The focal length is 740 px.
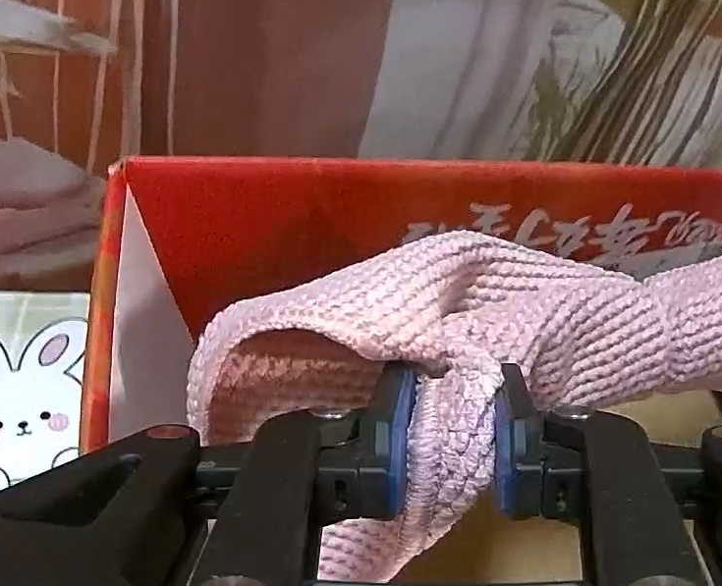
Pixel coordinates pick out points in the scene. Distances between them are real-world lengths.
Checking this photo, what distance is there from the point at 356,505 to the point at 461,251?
75mm

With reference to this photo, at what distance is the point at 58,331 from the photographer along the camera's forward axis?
1.049ft

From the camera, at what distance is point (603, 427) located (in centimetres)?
9.9

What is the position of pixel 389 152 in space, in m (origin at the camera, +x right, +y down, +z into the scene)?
(0.016, -0.083, 0.429)

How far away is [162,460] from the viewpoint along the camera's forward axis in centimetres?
9.4

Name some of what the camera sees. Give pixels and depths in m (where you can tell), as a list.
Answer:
- box (461,220)
- cloth (511,318): 0.157 m

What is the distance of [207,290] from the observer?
0.793 ft

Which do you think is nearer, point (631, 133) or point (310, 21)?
point (310, 21)

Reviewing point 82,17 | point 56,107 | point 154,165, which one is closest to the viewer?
point 154,165

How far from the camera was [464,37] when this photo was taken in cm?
37.2

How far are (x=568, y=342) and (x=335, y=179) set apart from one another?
0.09 meters

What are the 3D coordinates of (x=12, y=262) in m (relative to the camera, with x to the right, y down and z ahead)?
(-0.207, -0.013, 0.401)

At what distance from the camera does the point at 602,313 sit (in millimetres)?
163

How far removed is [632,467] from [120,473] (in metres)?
0.07

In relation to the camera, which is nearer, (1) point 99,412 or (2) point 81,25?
(1) point 99,412

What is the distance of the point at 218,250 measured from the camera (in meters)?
0.23

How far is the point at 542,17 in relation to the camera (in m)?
0.37

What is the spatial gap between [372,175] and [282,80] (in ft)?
0.57
